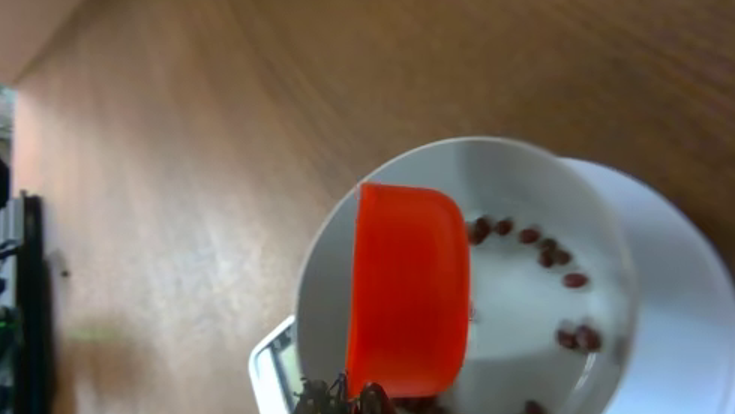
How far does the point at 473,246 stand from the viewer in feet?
0.689

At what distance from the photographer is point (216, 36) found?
1.618 ft

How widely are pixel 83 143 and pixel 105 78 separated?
0.306 ft

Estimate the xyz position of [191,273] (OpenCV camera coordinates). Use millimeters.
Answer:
(-135, 51, 368)

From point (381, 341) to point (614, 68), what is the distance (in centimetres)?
22.0

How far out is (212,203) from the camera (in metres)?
0.388

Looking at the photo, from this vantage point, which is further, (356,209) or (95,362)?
(95,362)

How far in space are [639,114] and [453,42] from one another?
12.7 centimetres

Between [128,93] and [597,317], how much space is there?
546mm

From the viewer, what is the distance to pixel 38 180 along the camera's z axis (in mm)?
596

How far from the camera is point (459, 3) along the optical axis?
13.12 inches

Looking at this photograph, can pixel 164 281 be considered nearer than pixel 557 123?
No

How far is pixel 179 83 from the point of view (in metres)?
0.496

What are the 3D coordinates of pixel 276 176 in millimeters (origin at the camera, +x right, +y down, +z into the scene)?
(-67, -22, 360)

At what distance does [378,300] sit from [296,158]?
0.863 feet

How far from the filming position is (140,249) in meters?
0.417

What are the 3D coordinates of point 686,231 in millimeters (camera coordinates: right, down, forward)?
(113, 9, 175)

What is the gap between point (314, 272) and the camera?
0.647 feet

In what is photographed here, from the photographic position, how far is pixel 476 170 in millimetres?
189

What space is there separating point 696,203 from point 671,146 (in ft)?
0.099

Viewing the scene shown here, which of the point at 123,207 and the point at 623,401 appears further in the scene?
the point at 123,207

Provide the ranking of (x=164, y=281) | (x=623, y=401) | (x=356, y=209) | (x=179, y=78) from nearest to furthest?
(x=623, y=401)
(x=356, y=209)
(x=164, y=281)
(x=179, y=78)

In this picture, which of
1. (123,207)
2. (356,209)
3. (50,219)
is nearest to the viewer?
(356,209)
